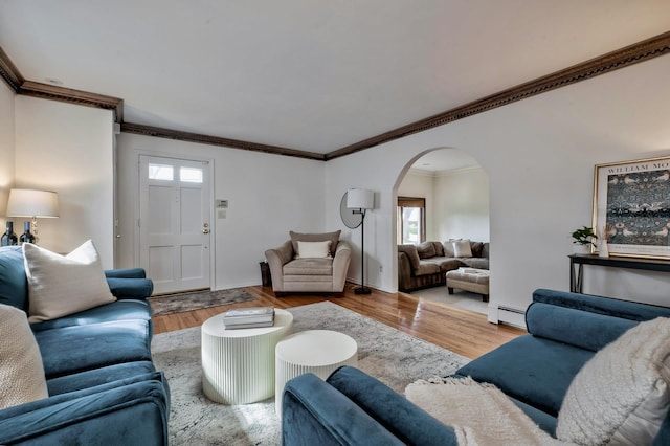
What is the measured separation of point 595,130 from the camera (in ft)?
8.18

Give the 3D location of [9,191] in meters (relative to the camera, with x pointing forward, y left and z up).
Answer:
(2.69, 2.96, 0.29)

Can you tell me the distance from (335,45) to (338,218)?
3.49 metres

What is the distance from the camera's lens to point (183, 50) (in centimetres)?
230

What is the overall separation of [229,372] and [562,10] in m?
3.02

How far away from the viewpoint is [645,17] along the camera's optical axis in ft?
6.31

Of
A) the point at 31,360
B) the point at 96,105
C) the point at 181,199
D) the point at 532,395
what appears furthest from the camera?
the point at 181,199

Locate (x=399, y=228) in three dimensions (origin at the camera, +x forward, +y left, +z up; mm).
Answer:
(7145, -1558, -139)

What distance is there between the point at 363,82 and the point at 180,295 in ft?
12.2

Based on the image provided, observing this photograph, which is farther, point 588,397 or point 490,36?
point 490,36

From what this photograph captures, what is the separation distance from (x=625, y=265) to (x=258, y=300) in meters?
3.78

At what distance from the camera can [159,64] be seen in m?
2.50

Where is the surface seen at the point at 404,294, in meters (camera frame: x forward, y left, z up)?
(4.33, -1.02, -1.05)

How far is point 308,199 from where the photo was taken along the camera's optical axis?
18.4 feet

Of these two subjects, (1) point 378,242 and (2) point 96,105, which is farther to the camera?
(1) point 378,242

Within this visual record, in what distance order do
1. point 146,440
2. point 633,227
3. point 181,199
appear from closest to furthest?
point 146,440, point 633,227, point 181,199

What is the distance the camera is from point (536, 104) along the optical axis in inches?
112

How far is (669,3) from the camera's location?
1806mm

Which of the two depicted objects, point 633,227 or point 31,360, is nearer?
point 31,360

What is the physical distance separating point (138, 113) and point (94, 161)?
2.74 feet

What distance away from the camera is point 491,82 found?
280cm

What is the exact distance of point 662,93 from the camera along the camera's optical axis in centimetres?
219

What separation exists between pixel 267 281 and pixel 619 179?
4419mm
